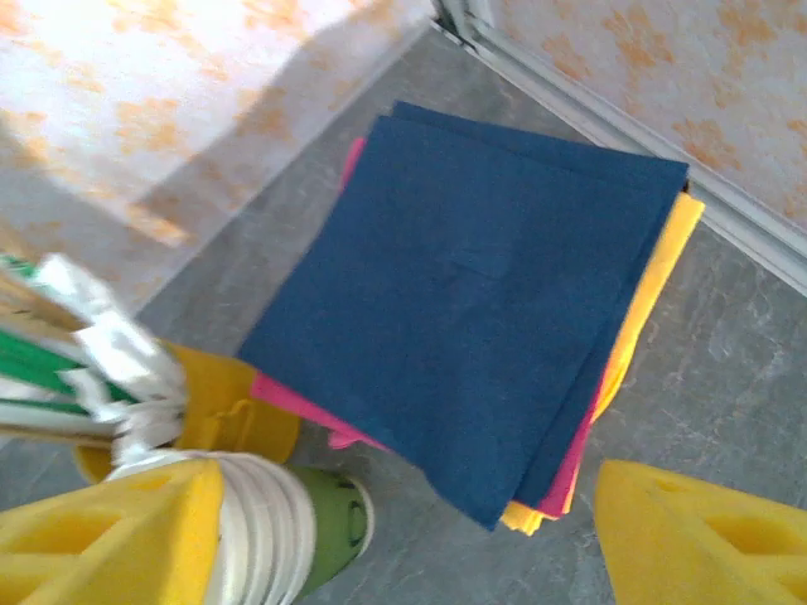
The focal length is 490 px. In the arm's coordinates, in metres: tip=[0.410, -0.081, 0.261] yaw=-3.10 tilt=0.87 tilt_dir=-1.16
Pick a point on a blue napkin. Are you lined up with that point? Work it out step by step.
Blue napkin: pixel (449, 305)
Going straight down, the gripper lands at: (549, 476)
Gap right in the image ≈ -0.049 m
Gap up in the image ≈ 0.096 m
Image right, in the arm's axes = (cos(yaw), sin(yaw)) = (cos(-3.10), sin(-3.10)) = (-0.999, -0.042)
Image up, in the arm's axes = (-sin(yaw), cos(yaw)) = (0.042, -0.999)
Move = gap right × image right + gap up × image up = -0.049 × (-0.999, -0.042) + 0.096 × (0.042, -0.999) = (0.053, -0.094) m
Goal = tip + move = (0.410, -0.081) + (0.053, -0.094) = (0.463, -0.175) m
Length of the move = √(0.053² + (-0.094)²) = 0.108 m
Lined up (within 0.02 m)? 0.108 ≥ 0.02, so no
